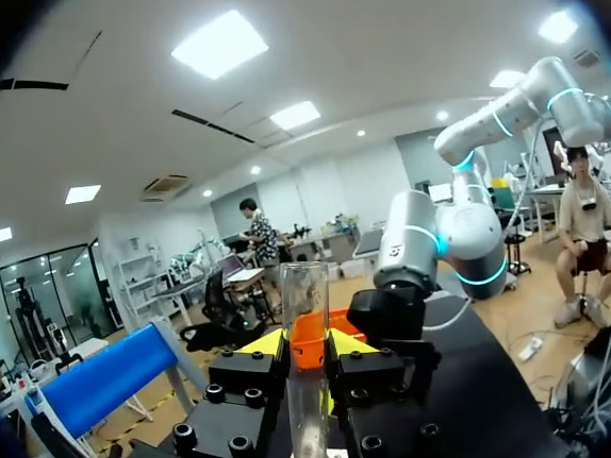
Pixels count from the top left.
1. Which is closer: the surface at (221,91), the surface at (452,88)?
the surface at (221,91)
2. which is nearer, the surface at (133,225) or the surface at (223,210)
the surface at (133,225)
3. Find which of the surface at (346,137) and the surface at (213,295) lies farther from the camera.
the surface at (346,137)
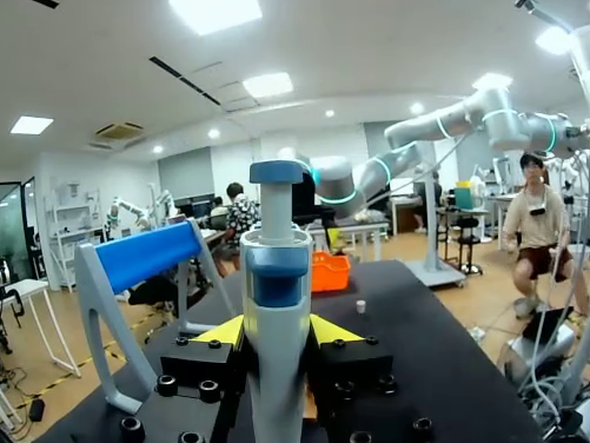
4. Which is closer: the pipette at pixel (277,330), the surface at (214,233)?
the pipette at pixel (277,330)
5. which is nearer, the surface at (94,149) or the surface at (223,50)
the surface at (223,50)
6. Find which of the surface at (390,83) and the surface at (174,80) lies farther from the camera.
the surface at (390,83)
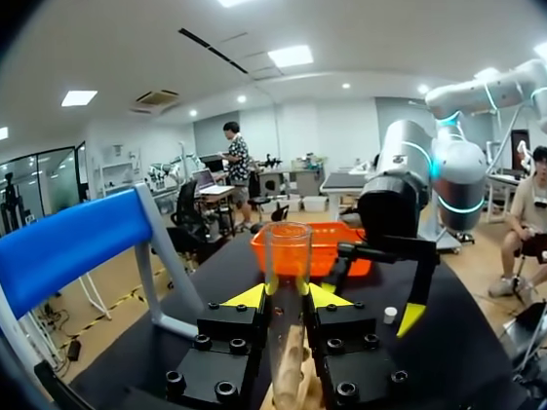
7. Which is closer: the tube at pixel (287,277), the surface at (249,46)?
the tube at pixel (287,277)
8. which is nearer, the surface at (238,160) or the surface at (439,151)
the surface at (439,151)
9. Find which of the surface at (315,123) and the surface at (342,90) lies farther from the camera.
the surface at (315,123)
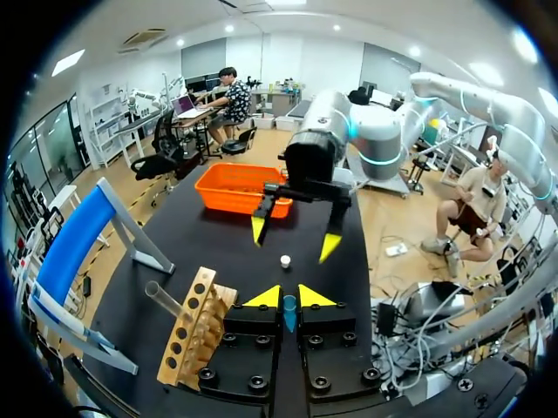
10. Which is closer: the surface at (177,296), the surface at (355,219)?
the surface at (177,296)
11. which is nearer, the surface at (263,109) or the surface at (200,204)
the surface at (200,204)
12. Find which of the surface at (294,124) and the surface at (184,282) lies farther from the camera.
the surface at (294,124)
